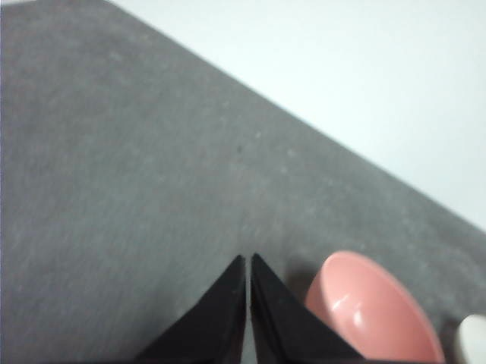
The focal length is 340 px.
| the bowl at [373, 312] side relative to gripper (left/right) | Right. |
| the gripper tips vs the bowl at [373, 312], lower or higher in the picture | Higher. |
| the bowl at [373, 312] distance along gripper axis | 0.158m. |
